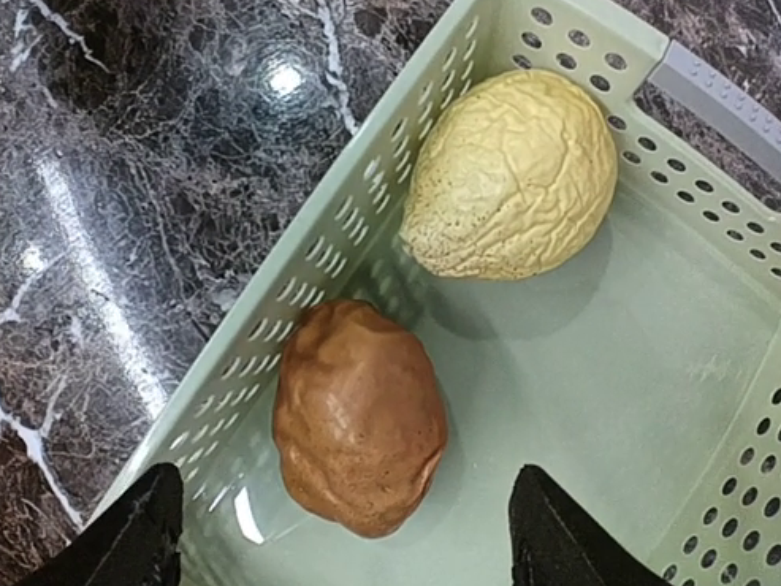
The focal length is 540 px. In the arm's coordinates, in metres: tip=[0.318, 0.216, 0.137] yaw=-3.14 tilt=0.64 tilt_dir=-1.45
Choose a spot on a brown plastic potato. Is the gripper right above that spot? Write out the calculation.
Brown plastic potato: at (361, 425)
Going straight down, the gripper lands at: (366, 431)
Offset right in the image ≈ -0.002 m
Offset up in the image ≈ 0.002 m
Image right, in the arm's axes = (cos(yaw), sin(yaw)) = (cos(-3.14), sin(-3.14)) = (-1.000, -0.002)
Image up, in the arm's axes = (-sin(yaw), cos(yaw)) = (0.002, -1.000)
Move = offset right * image right + offset up * image up = -0.002 * (-1.000, -0.002) + 0.002 * (0.002, -1.000) = (0.002, -0.002) m
New position = tip + move = (0.318, 0.216) + (0.002, -0.002) = (0.320, 0.214) m
Length of the move = sqrt(0.002^2 + (-0.002)^2) = 0.003 m
Lined up (within 0.02 m)? 0.003 < 0.02, so yes
